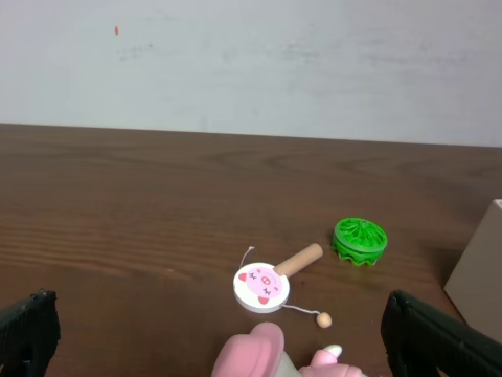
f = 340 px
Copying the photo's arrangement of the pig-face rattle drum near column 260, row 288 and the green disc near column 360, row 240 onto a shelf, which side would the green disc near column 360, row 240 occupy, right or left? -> right
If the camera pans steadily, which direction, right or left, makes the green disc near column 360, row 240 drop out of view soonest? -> left
